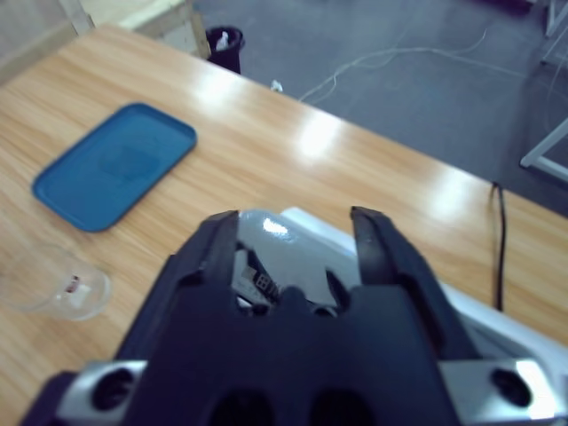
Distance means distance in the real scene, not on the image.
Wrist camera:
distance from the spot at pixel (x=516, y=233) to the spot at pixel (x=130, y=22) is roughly 52 inches
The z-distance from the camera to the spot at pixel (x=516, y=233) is 16 inches.
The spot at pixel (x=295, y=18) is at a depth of 81 inches.
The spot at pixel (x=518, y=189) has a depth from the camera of 54 inches.
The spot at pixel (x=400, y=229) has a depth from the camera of 16 inches.
